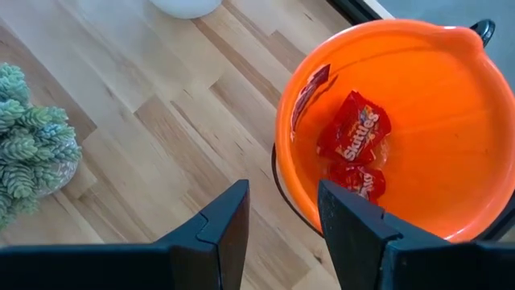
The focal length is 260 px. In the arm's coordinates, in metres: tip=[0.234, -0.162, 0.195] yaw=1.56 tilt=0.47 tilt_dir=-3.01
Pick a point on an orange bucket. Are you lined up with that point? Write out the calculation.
Orange bucket: pixel (418, 113)
Spot straight below the gripper: (285, 182)
Gap right in the image ≈ 0.130 m
Gap up in the image ≈ 0.063 m
Image right, in the arm's axes = (cos(yaw), sin(yaw)) = (cos(1.56), sin(1.56)) = (0.011, 1.000)
Image up, in the arm's axes = (-sin(yaw), cos(yaw)) = (-1.000, 0.011)
Move = gap right · image right + gap up · image up = 0.130 · (0.011, 1.000) + 0.063 · (-1.000, 0.011) = (-0.062, 0.131) m
New position = tip + move = (0.234, -0.162) + (-0.062, 0.131) = (0.172, -0.031) m
Length of the move = √((-0.062)² + 0.131²) = 0.145 m
Lined up (within 0.02 m)? 0.145 ≥ 0.02, so no
